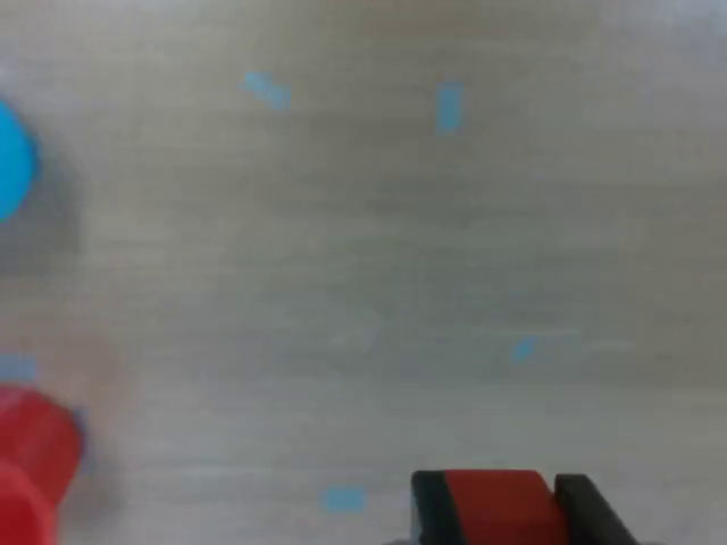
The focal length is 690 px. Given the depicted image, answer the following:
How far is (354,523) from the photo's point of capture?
17.99 inches

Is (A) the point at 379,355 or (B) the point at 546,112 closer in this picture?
(B) the point at 546,112

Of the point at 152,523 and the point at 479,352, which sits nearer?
the point at 479,352

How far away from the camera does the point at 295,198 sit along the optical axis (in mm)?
371

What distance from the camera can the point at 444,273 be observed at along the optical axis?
0.390 m

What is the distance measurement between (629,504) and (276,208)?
11.86 inches

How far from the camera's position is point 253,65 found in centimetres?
34.5

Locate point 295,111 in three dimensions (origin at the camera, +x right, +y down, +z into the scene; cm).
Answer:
(-3.4, -8.3, 35.4)

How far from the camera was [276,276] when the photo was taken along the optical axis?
388 millimetres

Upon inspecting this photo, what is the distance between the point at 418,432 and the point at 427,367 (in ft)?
0.151

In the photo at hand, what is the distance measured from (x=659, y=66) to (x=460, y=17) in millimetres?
104

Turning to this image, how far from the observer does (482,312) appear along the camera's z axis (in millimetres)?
401

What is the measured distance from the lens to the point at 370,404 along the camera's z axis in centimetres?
42.2

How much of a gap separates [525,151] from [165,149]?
7.36 inches

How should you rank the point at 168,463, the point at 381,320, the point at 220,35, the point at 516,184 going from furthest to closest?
the point at 168,463 > the point at 381,320 > the point at 516,184 > the point at 220,35

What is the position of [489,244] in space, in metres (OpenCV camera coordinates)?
(0.070, -0.017, 0.385)

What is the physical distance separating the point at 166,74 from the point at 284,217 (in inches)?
3.62

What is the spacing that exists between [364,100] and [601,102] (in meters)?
0.121

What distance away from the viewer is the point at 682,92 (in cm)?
35.7

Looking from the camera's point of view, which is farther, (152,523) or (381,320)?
(152,523)

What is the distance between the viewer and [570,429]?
434 mm

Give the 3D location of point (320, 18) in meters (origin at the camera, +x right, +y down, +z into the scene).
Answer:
(-0.020, -0.124, 0.337)

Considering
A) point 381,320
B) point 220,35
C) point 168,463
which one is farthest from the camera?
point 168,463
